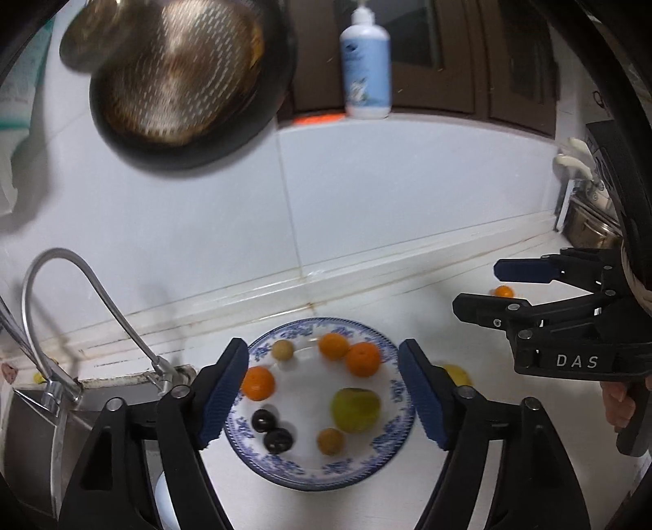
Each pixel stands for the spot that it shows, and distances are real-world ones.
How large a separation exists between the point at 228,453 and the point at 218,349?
0.154 m

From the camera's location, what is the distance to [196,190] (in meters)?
0.244

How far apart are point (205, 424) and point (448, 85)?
49.9 cm

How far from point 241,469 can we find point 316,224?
0.301 metres

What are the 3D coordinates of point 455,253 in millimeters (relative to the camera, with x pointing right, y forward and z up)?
(233, 400, 40)

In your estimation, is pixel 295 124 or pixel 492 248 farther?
pixel 492 248

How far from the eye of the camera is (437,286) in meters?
0.374

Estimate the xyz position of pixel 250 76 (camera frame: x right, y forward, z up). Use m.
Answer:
(-0.063, 0.159, 0.172)

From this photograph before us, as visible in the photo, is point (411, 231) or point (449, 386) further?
point (411, 231)

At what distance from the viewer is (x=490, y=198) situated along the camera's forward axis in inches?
14.53

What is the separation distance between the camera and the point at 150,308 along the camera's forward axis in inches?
12.22

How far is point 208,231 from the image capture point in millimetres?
277

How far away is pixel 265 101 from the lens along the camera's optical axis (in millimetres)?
187

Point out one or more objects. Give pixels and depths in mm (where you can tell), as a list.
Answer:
- small orange (505, 290): 311 mm
- metal pot (591, 232)
- blue-patterned white plate (309, 474): 180 mm
- curved tap (102, 292)
- yellow fruit (458, 375)
- lotion bottle (366, 69): 215 mm

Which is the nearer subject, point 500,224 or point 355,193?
point 355,193

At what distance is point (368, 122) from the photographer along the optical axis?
0.251m

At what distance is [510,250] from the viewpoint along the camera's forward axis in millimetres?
427

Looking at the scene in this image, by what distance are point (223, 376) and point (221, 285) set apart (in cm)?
26.3
